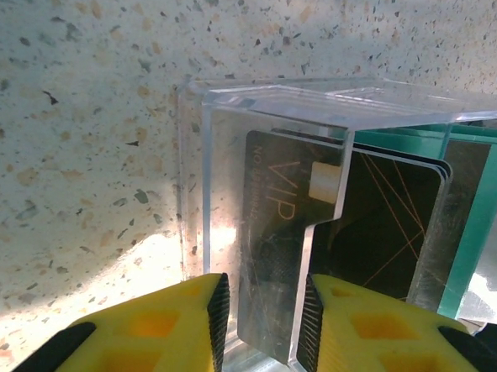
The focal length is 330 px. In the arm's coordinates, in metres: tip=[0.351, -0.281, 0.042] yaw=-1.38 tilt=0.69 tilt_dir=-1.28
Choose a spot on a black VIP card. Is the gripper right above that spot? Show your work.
Black VIP card: at (283, 193)
Where the gripper would land: (209, 240)
Error right in the picture: about 0.014 m
Error up in the picture: about 0.023 m
Picture right, in the arm's axes = (cos(yaw), sin(yaw)) = (cos(-1.38), sin(-1.38)) = (0.190, -0.982)
Picture up, in the arm's axes = (-sin(yaw), cos(yaw)) = (0.982, 0.190)
Move = error right * picture right + error up * picture up = 0.014 * (0.190, -0.982) + 0.023 * (0.982, 0.190) = (0.025, -0.009) m
New position = tip + move = (0.351, -0.281) + (0.025, -0.009) = (0.376, -0.290) m
Length of the move = sqrt(0.025^2 + (-0.009)^2) = 0.027 m
Lined up (within 0.02 m)? 0.027 >= 0.02, so no
